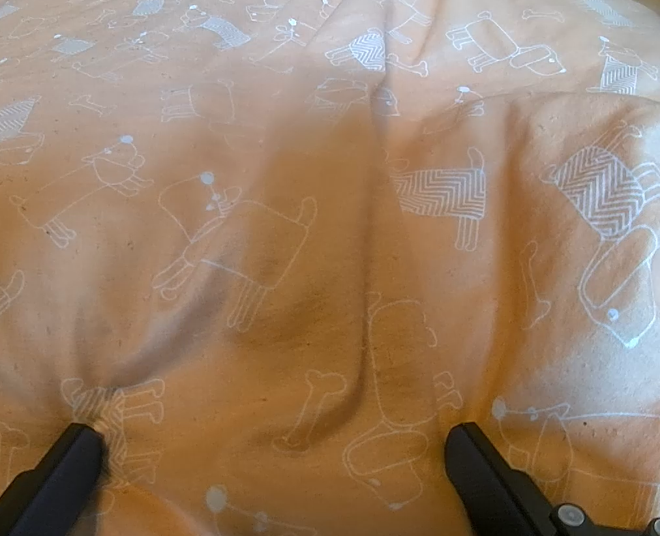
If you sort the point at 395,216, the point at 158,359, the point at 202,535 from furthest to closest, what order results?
the point at 395,216
the point at 158,359
the point at 202,535

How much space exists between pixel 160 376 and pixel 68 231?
71mm

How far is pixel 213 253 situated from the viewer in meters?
0.134

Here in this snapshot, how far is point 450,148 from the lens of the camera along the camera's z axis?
165 millimetres

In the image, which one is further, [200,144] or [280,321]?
[200,144]

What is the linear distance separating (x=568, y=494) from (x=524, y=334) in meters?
0.049

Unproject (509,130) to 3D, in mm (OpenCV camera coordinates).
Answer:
(82, -63, 160)

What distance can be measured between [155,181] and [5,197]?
7.0 cm

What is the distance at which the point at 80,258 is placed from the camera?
0.122 metres

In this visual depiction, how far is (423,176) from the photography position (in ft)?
0.522

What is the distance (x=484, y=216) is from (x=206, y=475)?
0.413ft

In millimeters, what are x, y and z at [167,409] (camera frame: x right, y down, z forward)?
(-46, 40, 101)

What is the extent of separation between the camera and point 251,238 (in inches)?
5.43

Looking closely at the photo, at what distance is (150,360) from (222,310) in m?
0.028

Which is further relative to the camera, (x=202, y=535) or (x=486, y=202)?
(x=486, y=202)

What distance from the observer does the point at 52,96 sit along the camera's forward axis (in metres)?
0.176

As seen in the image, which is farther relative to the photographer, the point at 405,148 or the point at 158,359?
the point at 405,148

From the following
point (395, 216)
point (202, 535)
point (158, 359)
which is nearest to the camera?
point (202, 535)

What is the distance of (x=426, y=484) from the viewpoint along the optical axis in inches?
3.74

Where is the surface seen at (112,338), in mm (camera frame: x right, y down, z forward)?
(-67, 21, 109)

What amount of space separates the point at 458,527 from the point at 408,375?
0.154 ft

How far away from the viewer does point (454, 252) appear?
0.449ft

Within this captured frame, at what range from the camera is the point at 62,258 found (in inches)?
4.74
